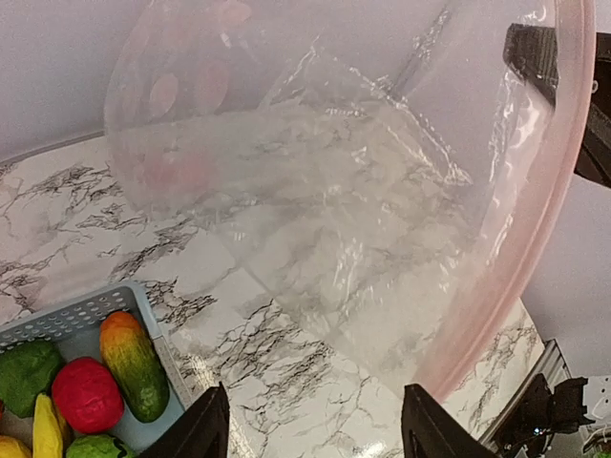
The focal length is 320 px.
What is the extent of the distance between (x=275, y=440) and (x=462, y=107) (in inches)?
28.06

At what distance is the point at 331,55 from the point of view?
1.875 feet

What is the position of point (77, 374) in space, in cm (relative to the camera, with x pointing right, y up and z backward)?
(-21.8, -13.0, -22.7)

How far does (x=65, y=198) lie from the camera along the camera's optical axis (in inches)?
14.35

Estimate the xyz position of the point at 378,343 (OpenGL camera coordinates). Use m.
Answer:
(0.094, -0.152, -0.428)

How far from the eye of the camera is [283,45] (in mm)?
497

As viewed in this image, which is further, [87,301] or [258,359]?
[258,359]

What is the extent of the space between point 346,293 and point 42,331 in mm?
389

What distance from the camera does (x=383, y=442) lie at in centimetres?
35.7

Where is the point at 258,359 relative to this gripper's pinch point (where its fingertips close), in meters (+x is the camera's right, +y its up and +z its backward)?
(-0.065, -0.096, -0.272)

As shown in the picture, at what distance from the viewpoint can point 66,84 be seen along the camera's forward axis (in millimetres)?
341

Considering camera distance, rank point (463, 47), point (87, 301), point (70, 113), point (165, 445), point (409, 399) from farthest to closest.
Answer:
point (463, 47) → point (70, 113) → point (87, 301) → point (409, 399) → point (165, 445)

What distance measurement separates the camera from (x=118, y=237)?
372 millimetres

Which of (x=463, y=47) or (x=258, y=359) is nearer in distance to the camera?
(x=258, y=359)

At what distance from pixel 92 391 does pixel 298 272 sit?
11.74 inches

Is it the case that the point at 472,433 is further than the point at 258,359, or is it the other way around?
the point at 472,433

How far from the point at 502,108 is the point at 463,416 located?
0.581 m

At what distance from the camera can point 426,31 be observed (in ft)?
1.999

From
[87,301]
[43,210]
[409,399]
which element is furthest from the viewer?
[43,210]

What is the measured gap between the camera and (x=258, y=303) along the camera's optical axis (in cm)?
39.9

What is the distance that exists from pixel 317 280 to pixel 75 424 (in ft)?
1.140

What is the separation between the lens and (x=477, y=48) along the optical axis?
1.781ft

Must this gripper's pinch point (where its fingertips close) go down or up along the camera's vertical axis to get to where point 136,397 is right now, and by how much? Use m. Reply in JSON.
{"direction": "down", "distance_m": 0.105}

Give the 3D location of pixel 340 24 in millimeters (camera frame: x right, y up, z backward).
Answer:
(53, 393, -511)

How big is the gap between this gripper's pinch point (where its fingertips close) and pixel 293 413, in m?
0.299

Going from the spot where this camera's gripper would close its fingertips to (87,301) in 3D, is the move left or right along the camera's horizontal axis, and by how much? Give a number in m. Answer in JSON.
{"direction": "left", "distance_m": 0.218}

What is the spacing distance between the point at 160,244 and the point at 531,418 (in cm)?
66.0
